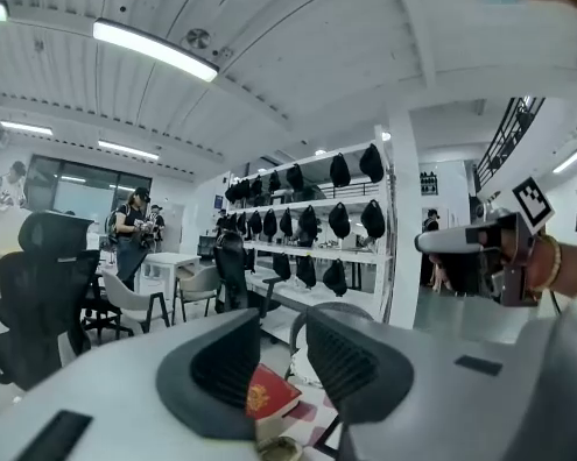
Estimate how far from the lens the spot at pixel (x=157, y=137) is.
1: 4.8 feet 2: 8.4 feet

2

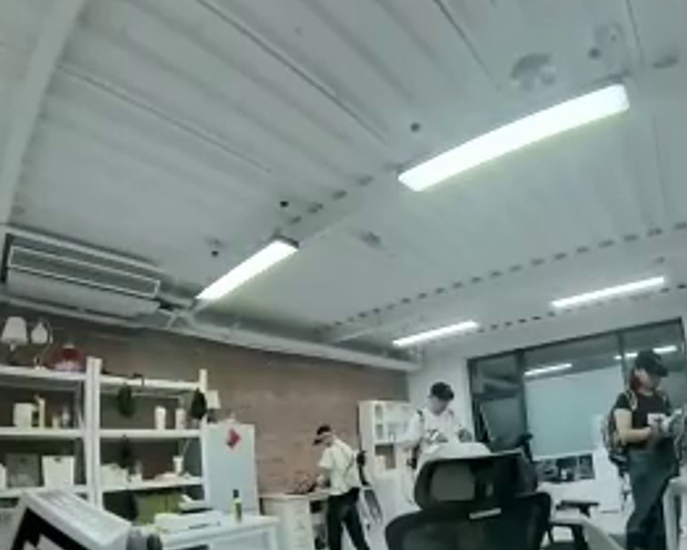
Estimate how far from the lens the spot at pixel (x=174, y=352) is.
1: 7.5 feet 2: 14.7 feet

2

